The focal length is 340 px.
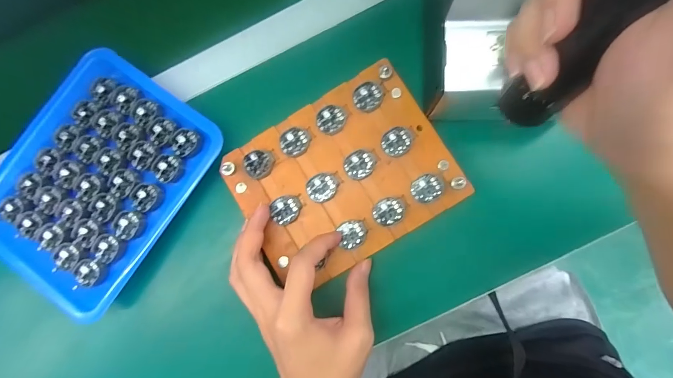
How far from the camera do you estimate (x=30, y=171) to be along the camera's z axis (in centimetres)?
33.1

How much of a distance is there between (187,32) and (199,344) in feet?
2.418

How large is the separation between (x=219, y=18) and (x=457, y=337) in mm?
521

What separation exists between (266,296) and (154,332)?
66.9cm

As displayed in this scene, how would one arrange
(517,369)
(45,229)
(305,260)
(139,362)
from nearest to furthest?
(305,260) < (517,369) < (45,229) < (139,362)

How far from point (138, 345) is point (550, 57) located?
0.893 metres

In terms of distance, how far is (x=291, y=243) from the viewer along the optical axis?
0.307 meters

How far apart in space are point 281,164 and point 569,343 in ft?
1.166

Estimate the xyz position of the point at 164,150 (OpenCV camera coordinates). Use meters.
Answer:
(-0.167, -0.037, 0.328)

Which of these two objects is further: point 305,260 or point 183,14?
point 183,14

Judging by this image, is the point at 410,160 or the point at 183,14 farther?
the point at 183,14

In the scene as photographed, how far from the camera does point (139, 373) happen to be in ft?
2.475

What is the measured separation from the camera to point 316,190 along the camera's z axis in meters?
0.306

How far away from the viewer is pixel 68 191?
12.95 inches

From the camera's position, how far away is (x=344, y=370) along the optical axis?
253 millimetres

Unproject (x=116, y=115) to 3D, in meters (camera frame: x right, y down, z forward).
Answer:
(-0.218, -0.073, 0.334)

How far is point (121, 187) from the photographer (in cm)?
32.6

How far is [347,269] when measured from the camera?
0.979ft

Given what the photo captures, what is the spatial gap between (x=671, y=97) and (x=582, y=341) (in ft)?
1.142

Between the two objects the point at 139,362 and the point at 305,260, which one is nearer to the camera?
the point at 305,260

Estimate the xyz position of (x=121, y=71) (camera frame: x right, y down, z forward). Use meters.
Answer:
(-0.209, -0.115, 0.329)

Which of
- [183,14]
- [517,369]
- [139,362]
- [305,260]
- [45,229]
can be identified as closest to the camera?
[305,260]

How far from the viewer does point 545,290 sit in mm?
401
